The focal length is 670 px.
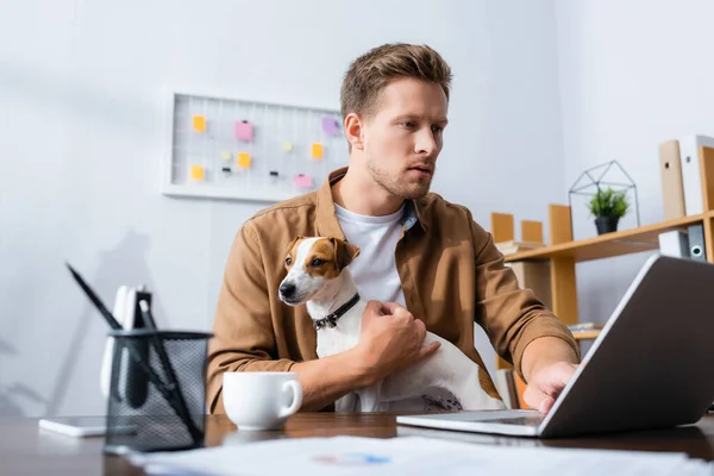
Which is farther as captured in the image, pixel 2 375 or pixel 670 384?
pixel 2 375

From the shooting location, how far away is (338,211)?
149cm

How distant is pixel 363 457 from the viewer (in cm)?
39

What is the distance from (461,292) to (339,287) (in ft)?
0.84

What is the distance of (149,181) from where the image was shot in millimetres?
2502

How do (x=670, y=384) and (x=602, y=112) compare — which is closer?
(x=670, y=384)

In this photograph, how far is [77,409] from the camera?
231cm

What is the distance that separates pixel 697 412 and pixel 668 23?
7.32 feet

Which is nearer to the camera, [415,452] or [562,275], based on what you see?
[415,452]

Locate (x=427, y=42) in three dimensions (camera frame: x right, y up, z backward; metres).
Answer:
(0.32, 0.89, -3.03)

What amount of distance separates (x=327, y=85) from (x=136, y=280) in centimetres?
112

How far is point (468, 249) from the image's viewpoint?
4.72ft

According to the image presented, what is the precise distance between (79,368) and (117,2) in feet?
4.49

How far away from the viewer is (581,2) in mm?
3086

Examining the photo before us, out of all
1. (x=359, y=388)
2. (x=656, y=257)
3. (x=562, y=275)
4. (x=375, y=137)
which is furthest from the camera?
(x=562, y=275)

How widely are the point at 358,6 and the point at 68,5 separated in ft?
3.87

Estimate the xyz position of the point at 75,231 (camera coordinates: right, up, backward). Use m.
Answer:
(-1.00, 0.02, -2.38)

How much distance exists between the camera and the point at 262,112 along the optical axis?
2707mm

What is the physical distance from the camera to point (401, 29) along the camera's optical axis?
3.00 metres

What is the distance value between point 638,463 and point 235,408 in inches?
16.3

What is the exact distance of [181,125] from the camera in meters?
2.58

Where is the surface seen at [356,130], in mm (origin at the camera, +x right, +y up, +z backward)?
(-1, 250, -1551)

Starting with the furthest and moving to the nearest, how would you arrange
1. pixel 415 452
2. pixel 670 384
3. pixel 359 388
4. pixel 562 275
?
pixel 562 275
pixel 359 388
pixel 670 384
pixel 415 452
